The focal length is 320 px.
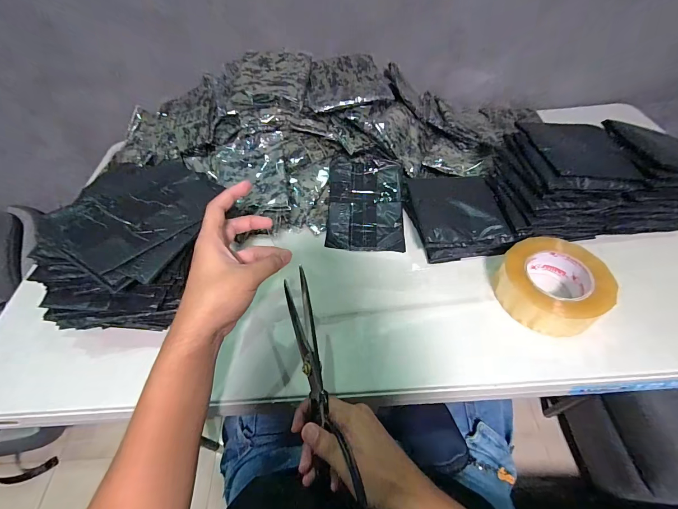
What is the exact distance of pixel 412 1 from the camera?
0.595 m

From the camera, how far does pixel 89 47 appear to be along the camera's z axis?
65.2 centimetres

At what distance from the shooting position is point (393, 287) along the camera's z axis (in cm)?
49.8

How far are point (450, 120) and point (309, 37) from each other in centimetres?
32.7

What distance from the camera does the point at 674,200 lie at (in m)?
0.469

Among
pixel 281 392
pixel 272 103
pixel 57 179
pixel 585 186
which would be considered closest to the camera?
pixel 281 392

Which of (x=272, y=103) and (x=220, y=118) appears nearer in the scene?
(x=272, y=103)

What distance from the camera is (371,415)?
0.350 meters

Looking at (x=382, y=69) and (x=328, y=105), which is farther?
(x=382, y=69)

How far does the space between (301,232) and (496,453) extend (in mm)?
455

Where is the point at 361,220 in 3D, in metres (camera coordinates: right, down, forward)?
(0.038, -0.058, 0.547)

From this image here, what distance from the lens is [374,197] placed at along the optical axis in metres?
0.557

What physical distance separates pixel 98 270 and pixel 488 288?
0.510m

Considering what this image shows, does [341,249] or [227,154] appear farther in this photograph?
[227,154]

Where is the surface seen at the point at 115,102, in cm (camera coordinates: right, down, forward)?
(-49.6, -33.7, 70.9)

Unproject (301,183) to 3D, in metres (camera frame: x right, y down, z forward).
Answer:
(-0.066, -0.126, 0.568)

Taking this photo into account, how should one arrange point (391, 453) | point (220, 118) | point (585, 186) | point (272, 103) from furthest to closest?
point (220, 118), point (272, 103), point (585, 186), point (391, 453)

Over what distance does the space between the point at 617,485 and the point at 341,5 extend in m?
1.258

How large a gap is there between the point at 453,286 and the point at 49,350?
1.959ft

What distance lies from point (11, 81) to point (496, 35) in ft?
3.402

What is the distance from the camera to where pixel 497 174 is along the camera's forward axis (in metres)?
0.522

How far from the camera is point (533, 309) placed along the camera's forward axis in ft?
1.309

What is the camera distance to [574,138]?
48.1 centimetres
